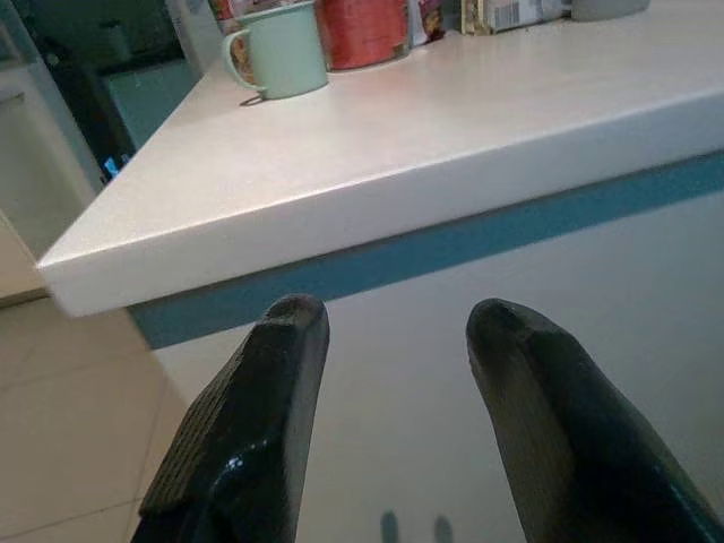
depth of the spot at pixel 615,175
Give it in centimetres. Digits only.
26.2
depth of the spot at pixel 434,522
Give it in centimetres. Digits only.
46.3
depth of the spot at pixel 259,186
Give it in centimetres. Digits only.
25.9
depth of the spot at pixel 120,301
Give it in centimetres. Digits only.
25.0
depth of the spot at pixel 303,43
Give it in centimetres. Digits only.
47.5
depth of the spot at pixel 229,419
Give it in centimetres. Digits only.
6.1
